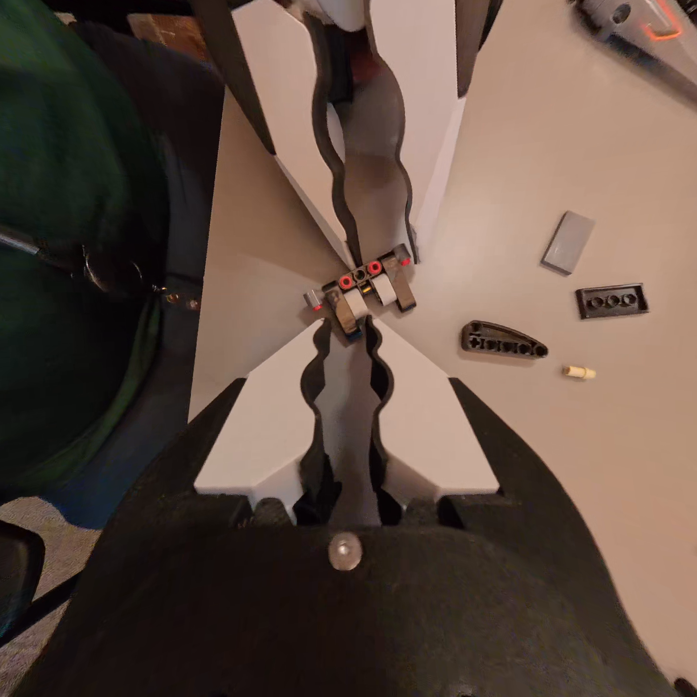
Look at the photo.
Which is the far one, the point at (550,313) or the point at (343,169)?
point at (550,313)
What's the camera's distance to the point at (217,477) (centimeters)?
6.5
So how far away from us is the point at (141,268) in this picture (centimeters)?
20.1
Tell me the distance between the camera and the point at (490,330). Use centimeters.
15.0
In the actual world, the point at (281,162) is how far from the point at (375,248) (centimeters)?
6.3
Who is nearer to the camera, the point at (281,162) or the point at (375,248)?
point at (281,162)
Taking depth into account, what's the distance between the point at (490,330) and the point at (141,268) (centimeters)?
22.6
